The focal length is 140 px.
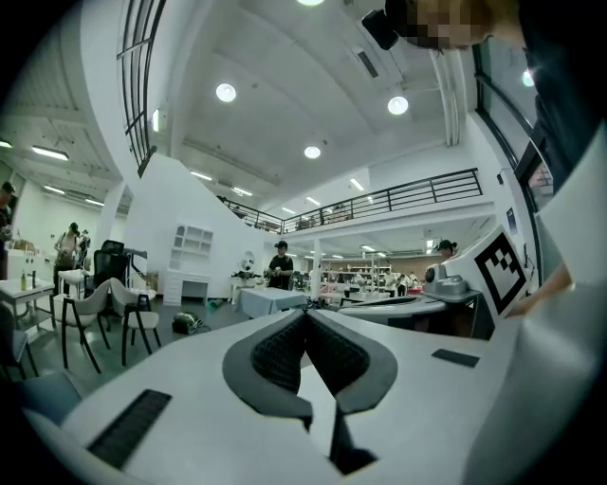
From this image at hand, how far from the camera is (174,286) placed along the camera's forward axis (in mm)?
2555

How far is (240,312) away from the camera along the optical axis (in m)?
3.131

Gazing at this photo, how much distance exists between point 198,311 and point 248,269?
2.108 m

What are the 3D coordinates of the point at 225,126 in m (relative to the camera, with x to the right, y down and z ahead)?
(-3.136, -4.551, 4.522)

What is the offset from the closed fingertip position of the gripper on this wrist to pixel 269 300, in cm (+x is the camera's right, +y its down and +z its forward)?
(-41.8, 72.8, 157.4)

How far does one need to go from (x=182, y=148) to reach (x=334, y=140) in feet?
23.800

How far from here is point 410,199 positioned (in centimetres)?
374.5

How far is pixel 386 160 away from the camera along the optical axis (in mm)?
4438

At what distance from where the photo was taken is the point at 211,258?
12.118 ft

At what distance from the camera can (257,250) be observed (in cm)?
498.2

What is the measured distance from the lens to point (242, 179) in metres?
8.004

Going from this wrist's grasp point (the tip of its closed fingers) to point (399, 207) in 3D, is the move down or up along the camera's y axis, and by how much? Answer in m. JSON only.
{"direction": "up", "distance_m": 1.009}

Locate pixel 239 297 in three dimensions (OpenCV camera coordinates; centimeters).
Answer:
(-97.4, 92.1, 201.6)

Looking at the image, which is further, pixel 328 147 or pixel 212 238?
pixel 328 147

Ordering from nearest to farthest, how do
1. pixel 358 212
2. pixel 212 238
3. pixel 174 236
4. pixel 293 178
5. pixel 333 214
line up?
pixel 174 236, pixel 212 238, pixel 358 212, pixel 333 214, pixel 293 178

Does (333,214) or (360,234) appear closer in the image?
(360,234)

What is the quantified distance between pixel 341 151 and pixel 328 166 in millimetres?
899

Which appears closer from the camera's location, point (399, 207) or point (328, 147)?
point (399, 207)

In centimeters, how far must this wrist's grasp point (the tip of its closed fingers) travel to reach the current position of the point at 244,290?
224.8

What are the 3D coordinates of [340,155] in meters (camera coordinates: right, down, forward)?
(1.625, -3.611, 5.656)

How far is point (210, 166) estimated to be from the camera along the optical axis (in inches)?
264.41

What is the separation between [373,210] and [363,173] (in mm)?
2844

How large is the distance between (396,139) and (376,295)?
209.06 inches

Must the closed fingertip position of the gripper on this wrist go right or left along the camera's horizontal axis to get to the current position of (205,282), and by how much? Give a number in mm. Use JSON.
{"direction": "left", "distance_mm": 2522}

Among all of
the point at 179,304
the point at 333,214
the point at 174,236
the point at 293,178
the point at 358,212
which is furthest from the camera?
the point at 293,178

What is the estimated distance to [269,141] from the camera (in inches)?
213.63

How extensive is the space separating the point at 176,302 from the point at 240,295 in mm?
2089
